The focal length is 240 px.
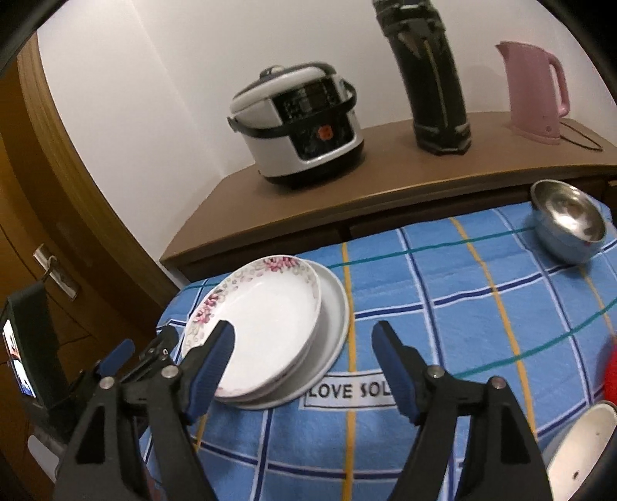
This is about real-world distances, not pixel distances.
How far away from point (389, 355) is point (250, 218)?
0.343m

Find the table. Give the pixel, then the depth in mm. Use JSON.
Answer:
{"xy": [463, 293], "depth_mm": 196}

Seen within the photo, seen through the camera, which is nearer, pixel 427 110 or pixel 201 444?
pixel 201 444

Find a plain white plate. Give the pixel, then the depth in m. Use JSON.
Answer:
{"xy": [336, 320], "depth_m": 0.236}

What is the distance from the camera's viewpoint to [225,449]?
0.548 ft

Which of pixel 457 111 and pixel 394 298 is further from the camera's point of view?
pixel 457 111

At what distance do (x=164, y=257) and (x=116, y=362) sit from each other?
0.316 metres

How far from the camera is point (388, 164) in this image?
1.151 ft

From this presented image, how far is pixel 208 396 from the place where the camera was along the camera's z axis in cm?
7.5

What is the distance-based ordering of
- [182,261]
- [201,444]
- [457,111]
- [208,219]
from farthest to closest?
[208,219] → [182,261] → [457,111] → [201,444]

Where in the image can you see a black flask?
(432, 73)

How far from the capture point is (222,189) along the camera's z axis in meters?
0.603

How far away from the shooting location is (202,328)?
0.879 ft

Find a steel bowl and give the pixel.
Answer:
[567,220]

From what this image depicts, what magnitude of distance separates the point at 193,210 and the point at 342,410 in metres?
0.570

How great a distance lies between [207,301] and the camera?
28.7 centimetres

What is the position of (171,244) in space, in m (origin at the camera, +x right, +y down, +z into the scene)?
(-0.285, -0.041, 0.461)

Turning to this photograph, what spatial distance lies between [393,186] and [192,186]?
51.1 cm

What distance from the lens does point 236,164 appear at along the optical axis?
0.683m

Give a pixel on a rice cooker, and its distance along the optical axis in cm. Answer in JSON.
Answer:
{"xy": [301, 123], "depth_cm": 30.2}

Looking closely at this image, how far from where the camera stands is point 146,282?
38.7cm

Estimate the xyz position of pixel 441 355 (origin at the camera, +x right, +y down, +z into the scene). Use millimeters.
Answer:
(122, 80, 168)

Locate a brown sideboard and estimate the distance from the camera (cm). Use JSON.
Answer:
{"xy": [386, 170], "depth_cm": 33.8}
